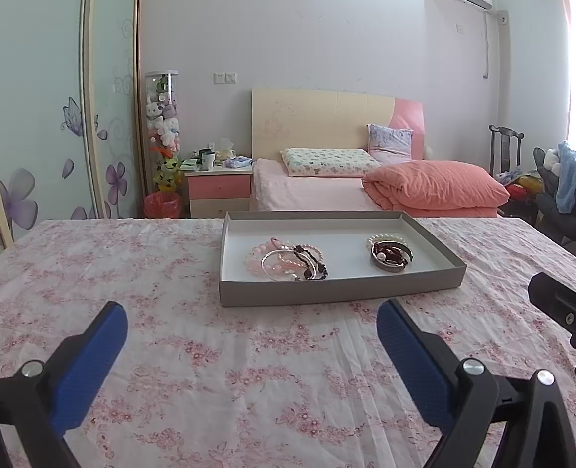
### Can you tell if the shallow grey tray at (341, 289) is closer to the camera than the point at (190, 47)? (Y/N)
Y

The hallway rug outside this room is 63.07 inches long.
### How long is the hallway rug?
The hallway rug is 63.07 inches long.

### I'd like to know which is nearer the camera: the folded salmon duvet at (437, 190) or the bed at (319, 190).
the folded salmon duvet

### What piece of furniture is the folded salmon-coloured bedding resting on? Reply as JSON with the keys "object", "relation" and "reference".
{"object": "folded salmon-coloured bedding", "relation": "on", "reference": "bed"}

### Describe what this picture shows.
A shallow tray holding ring-shaped bangles sits on a speckled tabletop in a bedroom, with a bed and a small bedside cabinet behind it and gripper fingers at the edges of the view.

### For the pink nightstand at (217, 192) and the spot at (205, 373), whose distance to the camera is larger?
the pink nightstand

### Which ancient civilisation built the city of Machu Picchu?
Machu Picchu was built by the Inca.

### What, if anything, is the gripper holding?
Nothing

